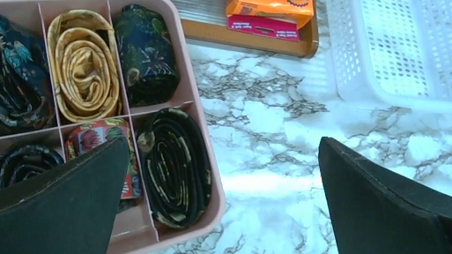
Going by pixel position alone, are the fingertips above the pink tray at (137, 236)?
Yep.
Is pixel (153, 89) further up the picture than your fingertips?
Yep.
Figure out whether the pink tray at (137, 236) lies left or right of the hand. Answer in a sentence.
To line up with the pink tray at (137, 236), the gripper must shift left.
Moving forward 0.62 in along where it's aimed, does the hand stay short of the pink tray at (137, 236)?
yep
